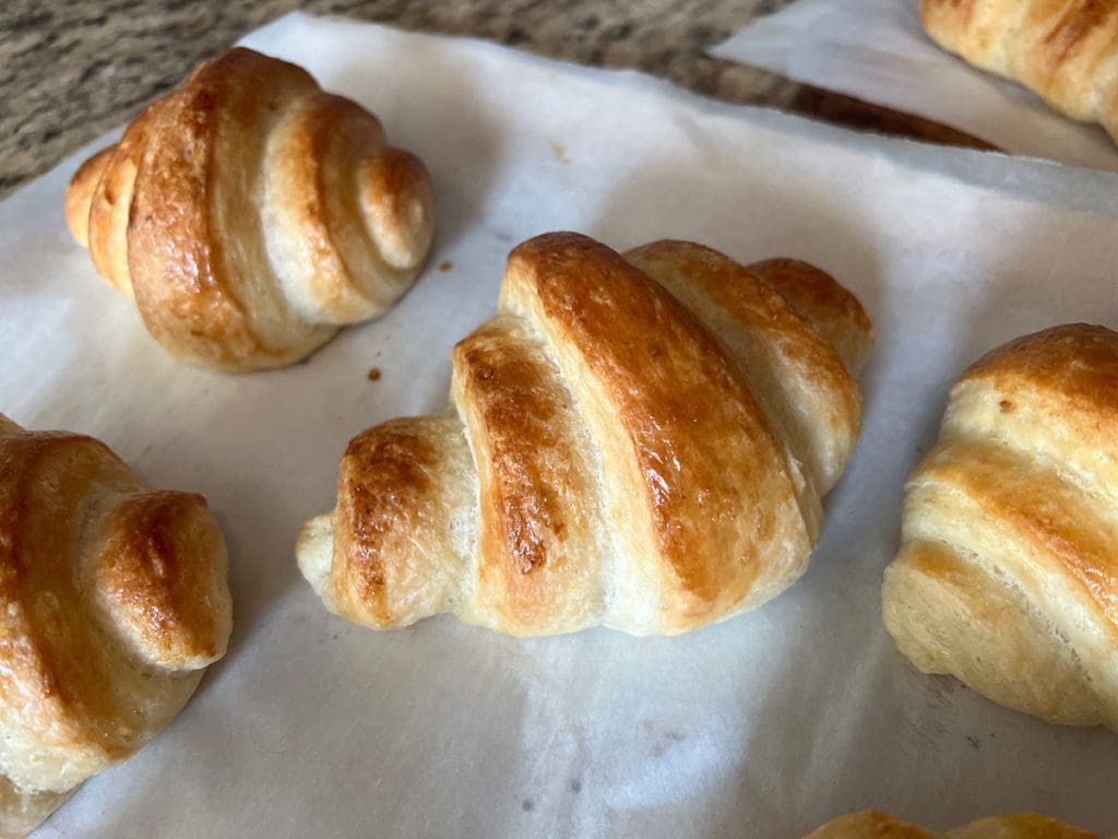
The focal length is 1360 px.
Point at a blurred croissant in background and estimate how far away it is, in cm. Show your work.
Pixel: (253, 213)
Endpoints: (66, 210), (431, 220)
Span in pixels = √((431 - 66)² + (220 - 210)²) = 365 px
Actual span ≈ 8.9 cm
Distance from the camera = focal length · actual span / span in pixels = 1360 · 8.9 / 365 = 33.2 cm
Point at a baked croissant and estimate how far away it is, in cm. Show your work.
Pixel: (605, 448)
Endpoints: (310, 581), (869, 331)
Span in pixels = √((869 - 310)² + (581 - 331)²) = 612 px
Actual span ≈ 12.3 cm
Distance from the camera = focal length · actual span / span in pixels = 1360 · 12.3 / 612 = 27.3 cm
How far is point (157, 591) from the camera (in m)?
0.277
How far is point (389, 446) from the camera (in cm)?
28.6
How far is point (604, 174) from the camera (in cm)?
37.1
